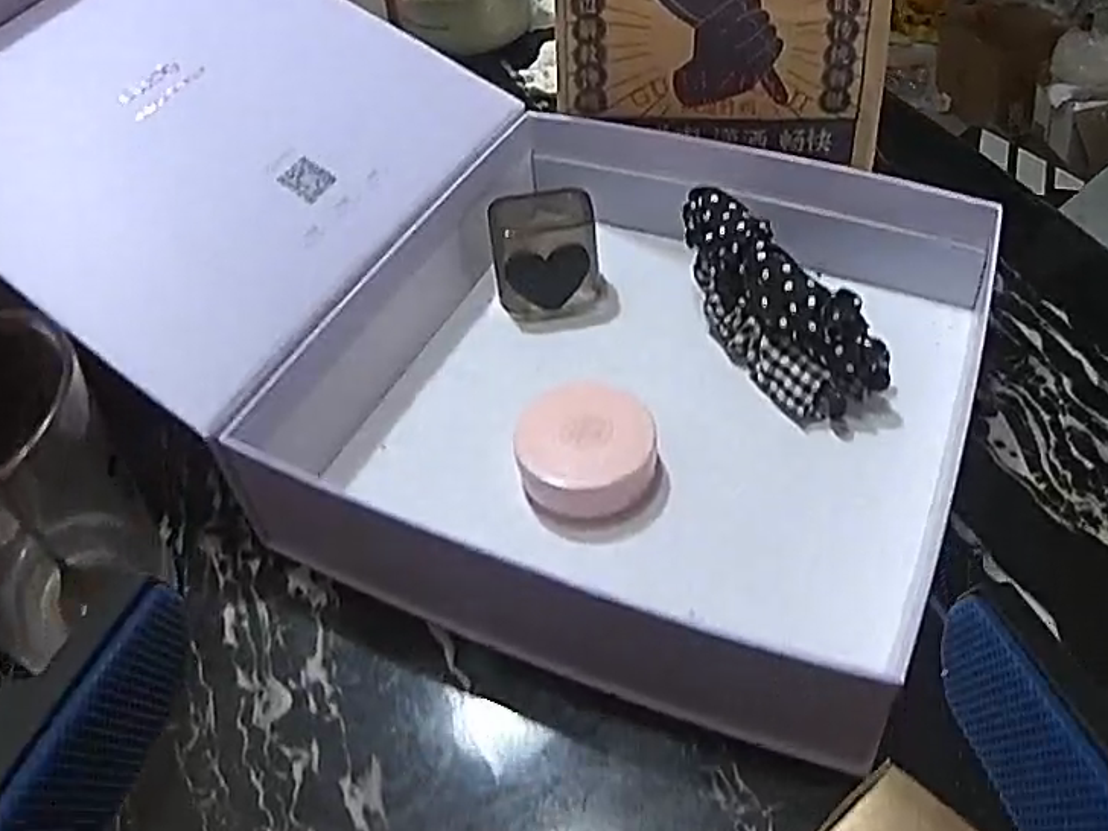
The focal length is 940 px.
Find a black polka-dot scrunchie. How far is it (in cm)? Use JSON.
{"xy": [784, 299], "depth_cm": 33.9}
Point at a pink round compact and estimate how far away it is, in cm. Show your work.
Pixel: (586, 454)
Edge pixels: (578, 380), (595, 527)
Size in the image = sqrt((595 - 578)**2 + (527 - 380)**2) = 148 px
Actual size ~ 5.4 cm
Depth = focal length * actual size / size in the image = 940 * 5.4 / 148 = 34.3 cm
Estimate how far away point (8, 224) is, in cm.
30.6
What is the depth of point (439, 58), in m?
0.43
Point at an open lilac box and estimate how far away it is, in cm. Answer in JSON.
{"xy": [842, 579], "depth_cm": 29.3}
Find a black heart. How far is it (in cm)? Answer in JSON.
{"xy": [548, 261], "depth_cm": 38.7}
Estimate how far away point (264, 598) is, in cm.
30.9
